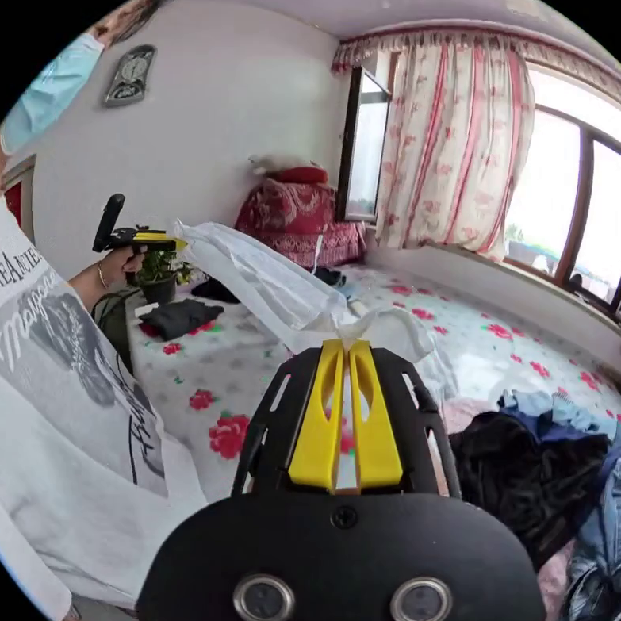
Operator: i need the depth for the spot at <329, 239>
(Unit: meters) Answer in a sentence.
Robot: Seen from the camera, the spot at <329, 239> lies at a depth of 1.74 meters.
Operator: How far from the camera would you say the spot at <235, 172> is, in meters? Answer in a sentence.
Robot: Seen from the camera, the spot at <235, 172> lies at a depth of 1.54 meters.
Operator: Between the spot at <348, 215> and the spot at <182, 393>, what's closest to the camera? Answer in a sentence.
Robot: Comparing how far the spot at <348, 215> and the spot at <182, 393> are from the camera, the nearer is the spot at <182, 393>.
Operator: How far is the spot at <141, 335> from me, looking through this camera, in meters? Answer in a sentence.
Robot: The distance between the lens and the spot at <141, 335> is 0.85 meters.
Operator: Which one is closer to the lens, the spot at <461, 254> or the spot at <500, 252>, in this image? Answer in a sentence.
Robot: Of the spot at <461, 254> and the spot at <500, 252>, nearest the camera position is the spot at <500, 252>.
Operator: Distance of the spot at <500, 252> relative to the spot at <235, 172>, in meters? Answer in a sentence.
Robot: Measured point to point, the spot at <235, 172> and the spot at <500, 252> are 2.07 meters apart.
